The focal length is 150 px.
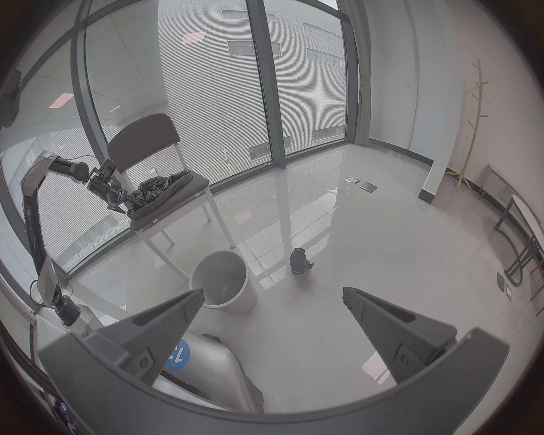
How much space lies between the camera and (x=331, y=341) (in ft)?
1.442

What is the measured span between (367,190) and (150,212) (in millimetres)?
1444

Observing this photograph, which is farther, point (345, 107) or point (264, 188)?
point (345, 107)

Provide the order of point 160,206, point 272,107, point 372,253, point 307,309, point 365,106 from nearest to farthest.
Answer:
point 160,206, point 307,309, point 372,253, point 272,107, point 365,106

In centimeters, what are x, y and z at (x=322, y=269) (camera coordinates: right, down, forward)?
(25.1, 25.7, 68.1)

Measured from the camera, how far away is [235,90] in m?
1.027

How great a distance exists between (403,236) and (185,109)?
1.821 meters

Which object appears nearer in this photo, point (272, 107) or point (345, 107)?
point (272, 107)

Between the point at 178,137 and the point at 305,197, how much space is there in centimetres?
96.3

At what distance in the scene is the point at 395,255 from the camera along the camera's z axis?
0.646 m

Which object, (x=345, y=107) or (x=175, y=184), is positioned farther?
(x=345, y=107)

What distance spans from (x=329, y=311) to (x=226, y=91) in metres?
1.685

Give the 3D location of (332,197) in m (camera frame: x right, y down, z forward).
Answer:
(0.476, -0.156, 1.086)

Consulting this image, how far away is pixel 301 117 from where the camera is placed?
1.499 meters

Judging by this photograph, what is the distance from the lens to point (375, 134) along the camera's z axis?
188.7 cm

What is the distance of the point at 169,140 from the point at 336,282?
3.719 feet

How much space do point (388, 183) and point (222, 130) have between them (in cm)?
161.3

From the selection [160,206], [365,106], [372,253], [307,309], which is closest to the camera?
[160,206]

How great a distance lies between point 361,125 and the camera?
1791mm

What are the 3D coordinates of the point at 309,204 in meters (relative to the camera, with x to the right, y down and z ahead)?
(0.280, -0.095, 1.062)

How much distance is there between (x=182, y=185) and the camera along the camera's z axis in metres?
0.557

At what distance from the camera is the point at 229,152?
131.5 cm

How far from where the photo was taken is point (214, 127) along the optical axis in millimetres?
1116
